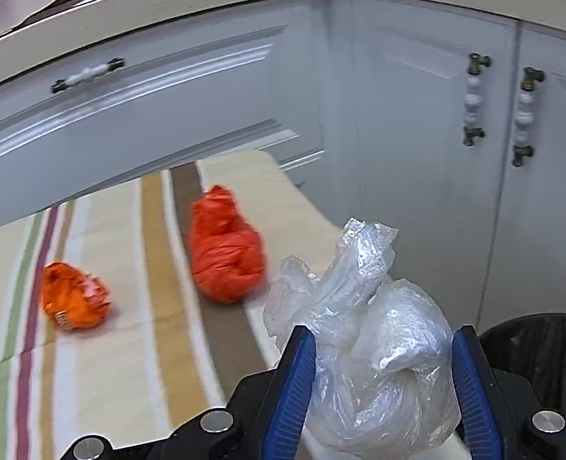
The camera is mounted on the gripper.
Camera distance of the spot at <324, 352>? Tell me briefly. It's roughly 12.0 cm from the lens.
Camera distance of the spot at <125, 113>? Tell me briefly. It's roughly 64.4 cm from the lens.
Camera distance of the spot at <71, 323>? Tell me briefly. It's roughly 26.0 cm from the lens.
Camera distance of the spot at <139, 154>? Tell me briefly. It's roughly 68.7 cm from the lens.
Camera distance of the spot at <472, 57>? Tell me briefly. It's roughly 42.7 cm from the lens.
